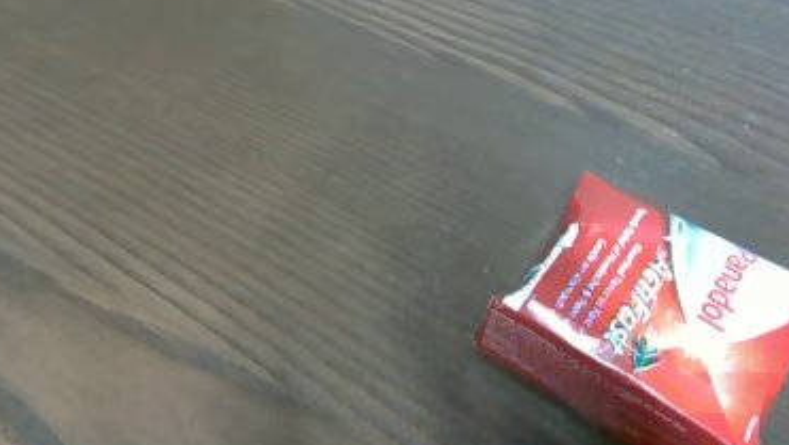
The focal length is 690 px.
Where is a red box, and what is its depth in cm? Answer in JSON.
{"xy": [656, 320], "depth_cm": 20.3}
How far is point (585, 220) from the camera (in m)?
0.223
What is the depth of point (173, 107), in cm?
31.0
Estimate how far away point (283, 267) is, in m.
0.257
